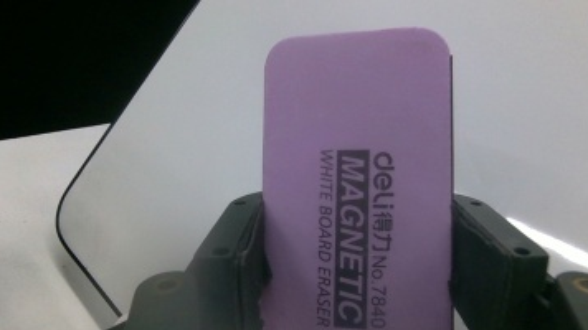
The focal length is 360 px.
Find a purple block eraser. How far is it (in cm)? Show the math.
Pixel: (359, 164)
Endpoints: (265, 212), (450, 212)
Size in pixels = 450 - 265 = 185 px
Physical size ~ 4.4 cm
Depth = focal length * physical size / size in pixels = 360 * 4.4 / 185 = 8.6 cm
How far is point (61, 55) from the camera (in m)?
0.89
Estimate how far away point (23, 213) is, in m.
0.31
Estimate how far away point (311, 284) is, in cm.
8.7
